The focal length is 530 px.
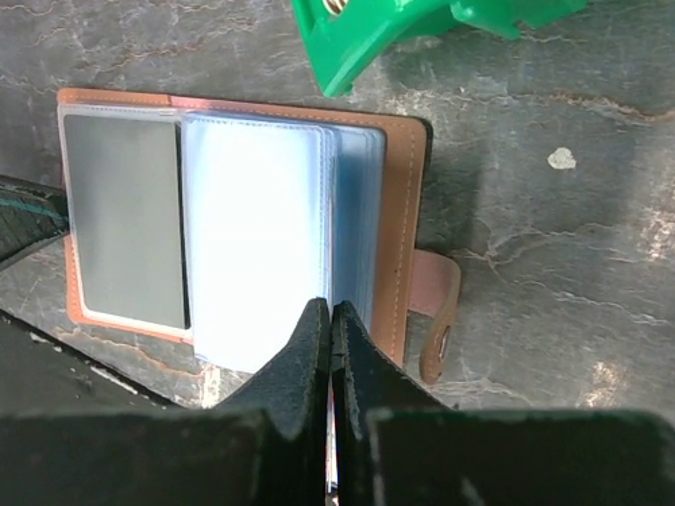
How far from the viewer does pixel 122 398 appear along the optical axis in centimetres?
26.6

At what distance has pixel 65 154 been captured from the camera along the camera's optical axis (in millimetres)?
221

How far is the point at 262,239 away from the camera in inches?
7.21

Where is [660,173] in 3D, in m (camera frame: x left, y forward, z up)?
(-0.085, 0.138, 0.021)

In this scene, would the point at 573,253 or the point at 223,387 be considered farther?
the point at 223,387

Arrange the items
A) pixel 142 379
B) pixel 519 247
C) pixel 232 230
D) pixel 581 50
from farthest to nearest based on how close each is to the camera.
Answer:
pixel 142 379 > pixel 232 230 > pixel 519 247 > pixel 581 50

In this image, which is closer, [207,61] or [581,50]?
[581,50]

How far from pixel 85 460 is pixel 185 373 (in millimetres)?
219

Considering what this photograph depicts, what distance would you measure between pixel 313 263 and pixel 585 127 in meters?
0.091

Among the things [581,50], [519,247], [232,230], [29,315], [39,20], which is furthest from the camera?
[29,315]

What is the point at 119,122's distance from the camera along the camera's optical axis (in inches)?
8.04

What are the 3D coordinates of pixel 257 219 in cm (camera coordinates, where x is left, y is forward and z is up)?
(2.8, 18.2, 1.2)

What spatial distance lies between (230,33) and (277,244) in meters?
0.076

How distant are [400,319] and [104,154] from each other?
5.29 inches

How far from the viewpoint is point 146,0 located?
0.196 metres

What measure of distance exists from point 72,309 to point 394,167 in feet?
0.623

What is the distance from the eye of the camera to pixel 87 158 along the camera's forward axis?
216mm

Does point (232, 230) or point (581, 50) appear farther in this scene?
point (232, 230)

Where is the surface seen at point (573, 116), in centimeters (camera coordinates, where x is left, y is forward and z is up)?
(-6.4, 14.4, 3.7)

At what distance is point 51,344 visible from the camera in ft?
0.921

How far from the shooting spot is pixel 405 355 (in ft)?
0.610

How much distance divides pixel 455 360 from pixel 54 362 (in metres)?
0.220

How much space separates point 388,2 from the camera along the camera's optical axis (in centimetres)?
8.2
